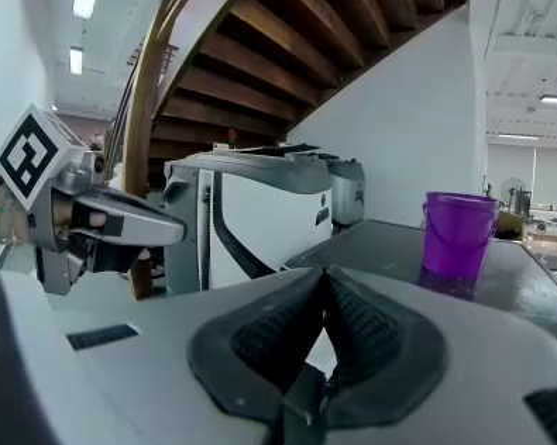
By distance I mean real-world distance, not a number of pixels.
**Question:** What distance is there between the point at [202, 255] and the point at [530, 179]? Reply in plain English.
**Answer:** roughly 6896 mm

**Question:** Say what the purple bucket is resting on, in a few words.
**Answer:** On a dark, shiny tabletop.

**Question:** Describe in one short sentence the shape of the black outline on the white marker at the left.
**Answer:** The black outline is a square tilted to look like a diamond.

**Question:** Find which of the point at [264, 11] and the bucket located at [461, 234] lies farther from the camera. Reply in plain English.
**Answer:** The point at [264, 11] is further.

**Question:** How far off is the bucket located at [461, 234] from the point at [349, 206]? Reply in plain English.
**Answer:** They're about 1038 mm apart.

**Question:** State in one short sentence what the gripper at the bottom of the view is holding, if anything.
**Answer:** The gripper does not appear to be holding anything.

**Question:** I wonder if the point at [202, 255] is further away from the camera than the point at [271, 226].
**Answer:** Yes.

